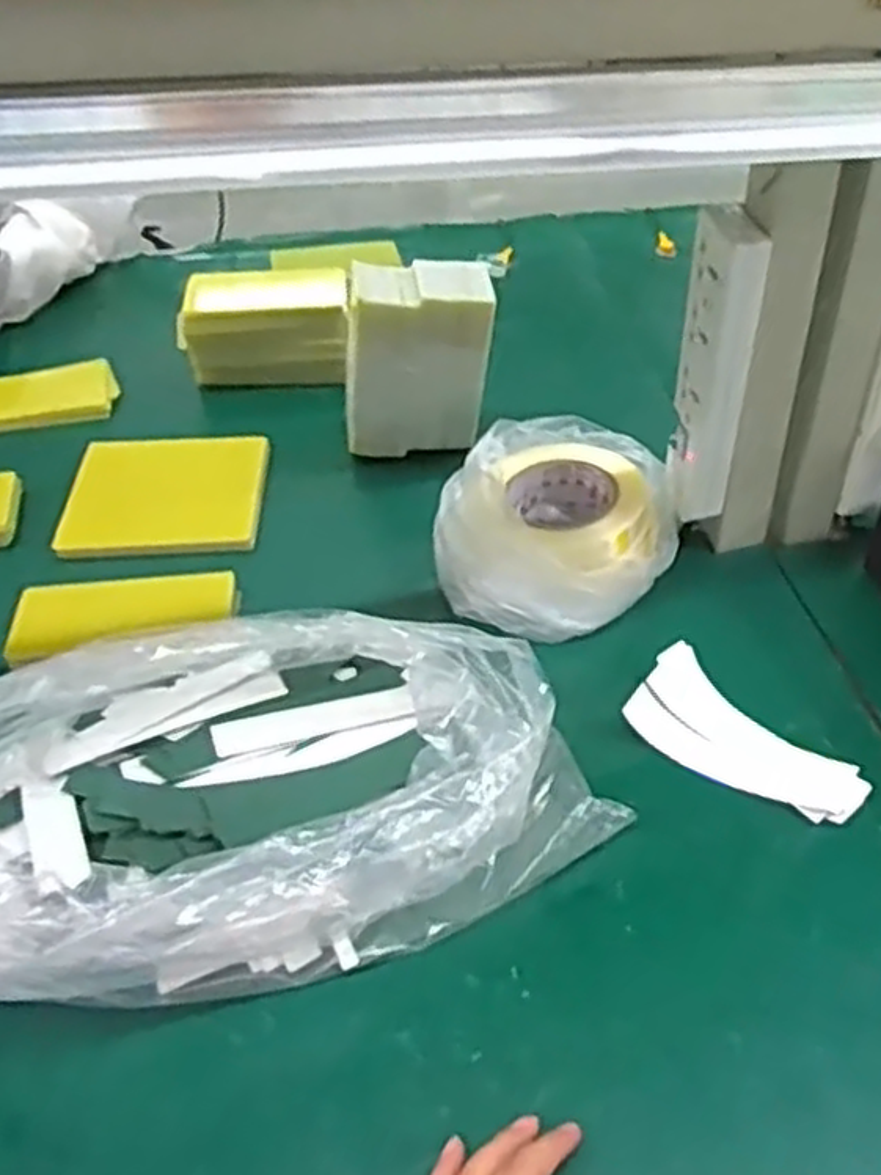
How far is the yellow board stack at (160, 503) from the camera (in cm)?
82.2
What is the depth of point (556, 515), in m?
0.728
